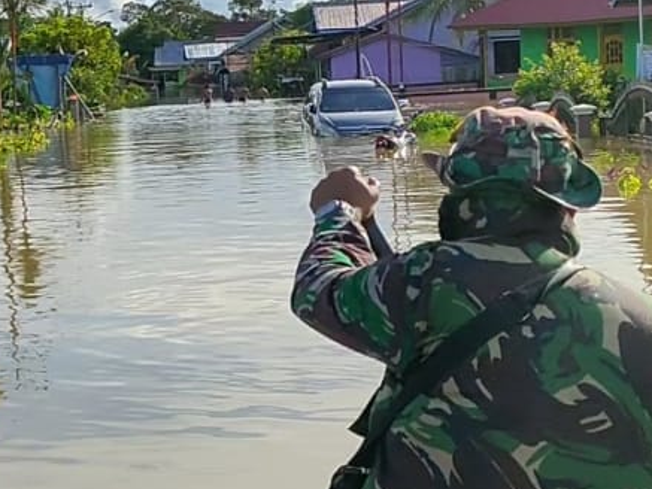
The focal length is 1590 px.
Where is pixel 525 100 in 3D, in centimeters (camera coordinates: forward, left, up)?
(3428, -414, 301)

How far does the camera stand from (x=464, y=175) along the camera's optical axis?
316 cm

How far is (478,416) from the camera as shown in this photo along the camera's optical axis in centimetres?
294

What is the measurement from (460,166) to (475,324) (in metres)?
0.35

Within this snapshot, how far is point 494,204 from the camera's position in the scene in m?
3.11

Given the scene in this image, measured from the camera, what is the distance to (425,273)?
10.1ft

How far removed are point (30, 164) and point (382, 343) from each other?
105 feet

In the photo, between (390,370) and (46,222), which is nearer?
(390,370)

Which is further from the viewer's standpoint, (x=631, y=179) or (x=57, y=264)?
(x=631, y=179)

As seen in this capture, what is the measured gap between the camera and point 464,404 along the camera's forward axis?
2957 mm

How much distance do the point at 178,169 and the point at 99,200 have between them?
5.67 metres

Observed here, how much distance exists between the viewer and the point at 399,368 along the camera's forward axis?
10.3 feet

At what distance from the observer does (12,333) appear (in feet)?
38.4

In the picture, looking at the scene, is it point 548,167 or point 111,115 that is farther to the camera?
point 111,115

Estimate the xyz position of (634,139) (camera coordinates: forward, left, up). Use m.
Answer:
(28.87, -5.36, 1.83)

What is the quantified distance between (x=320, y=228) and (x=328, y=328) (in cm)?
47

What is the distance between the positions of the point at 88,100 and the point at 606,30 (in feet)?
93.3

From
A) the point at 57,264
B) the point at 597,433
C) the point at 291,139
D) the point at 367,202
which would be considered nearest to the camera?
the point at 597,433

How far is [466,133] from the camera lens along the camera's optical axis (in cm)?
321

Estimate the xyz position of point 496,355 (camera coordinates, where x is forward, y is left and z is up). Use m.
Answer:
(2.95, -0.31, -0.20)

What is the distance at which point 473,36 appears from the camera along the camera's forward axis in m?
64.0

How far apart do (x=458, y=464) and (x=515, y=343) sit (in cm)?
24

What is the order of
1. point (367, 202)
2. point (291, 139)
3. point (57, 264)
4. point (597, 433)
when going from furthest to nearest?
point (291, 139), point (57, 264), point (367, 202), point (597, 433)
